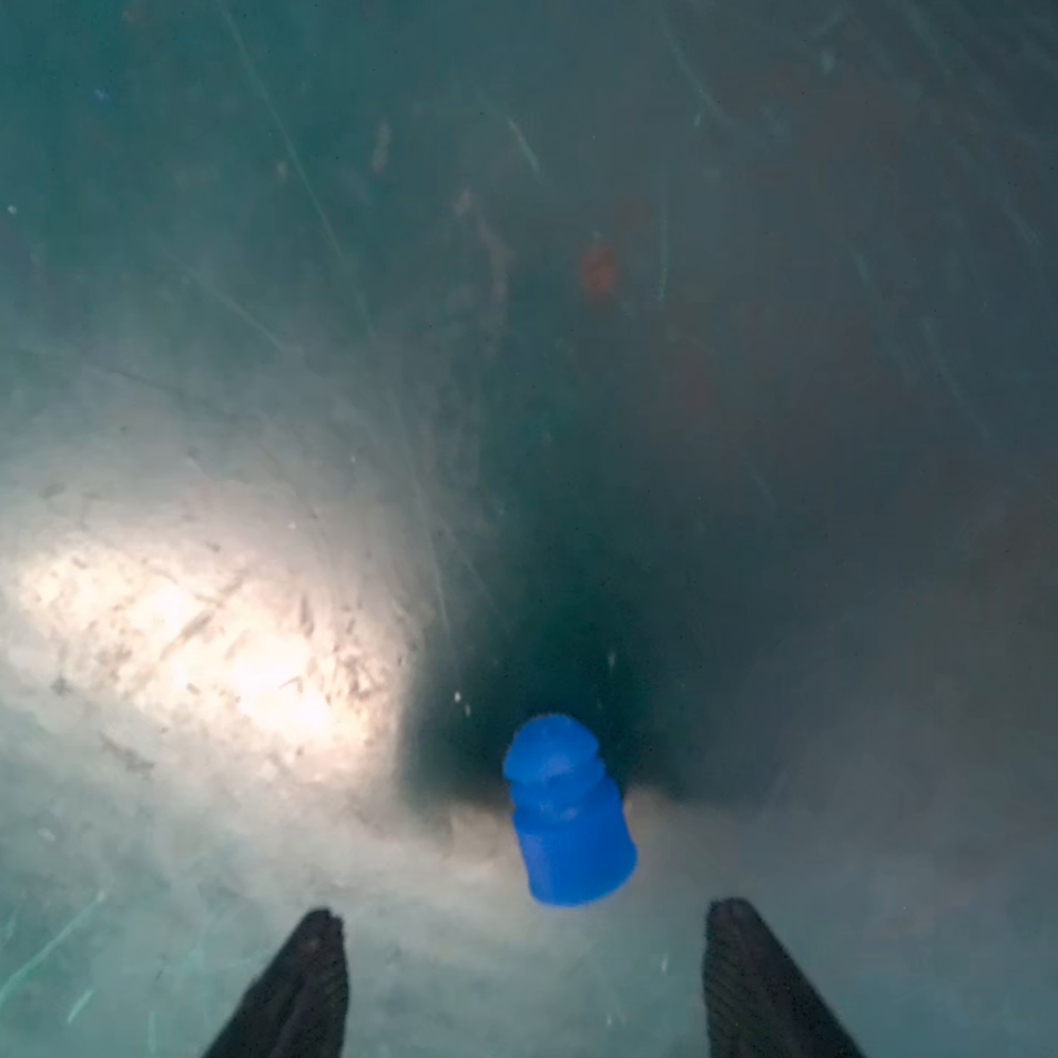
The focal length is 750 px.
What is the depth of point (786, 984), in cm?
8.0
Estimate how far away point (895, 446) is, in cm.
10.3
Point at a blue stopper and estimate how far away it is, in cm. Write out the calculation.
Pixel: (578, 851)
Edge pixels: (513, 822), (622, 795)
Apparent size = √((622 - 513)² + (822 - 795)²) = 112 px
Physical size ≈ 1.6 cm
Distance from the camera = focal length × physical size / apparent size = 750 × 1.6 / 112 = 10.7 cm
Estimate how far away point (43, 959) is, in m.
0.125
